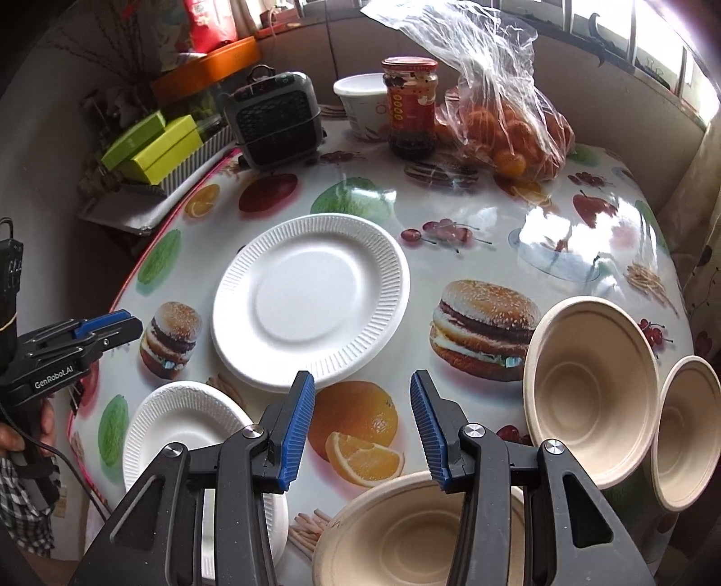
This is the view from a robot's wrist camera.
Prompt: camera-to-surface at (342,199) minus camera-to-surface at (401,470)?
(A) 5 inches
(B) 4 inches
(C) 8 inches
Response: A

Prompt: how far is it the surface at (503,194) to the surface at (381,467)
(A) 53 inches
(B) 25 inches
(C) 12 inches
(D) 6 inches
Response: C

Prompt: between the surface at (330,227) and the surface at (256,352) which is further from camera
(A) the surface at (330,227)
(B) the surface at (256,352)
Response: A

Prompt: Which is farther away in this picture, the surface at (503,194) or the surface at (381,467)?
(A) the surface at (381,467)
(B) the surface at (503,194)
Response: B

Prompt: How far is the surface at (401,470) from the surface at (159,381)?
(A) 6 inches
(B) 15 inches
(C) 23 inches
(D) 10 inches
Response: D

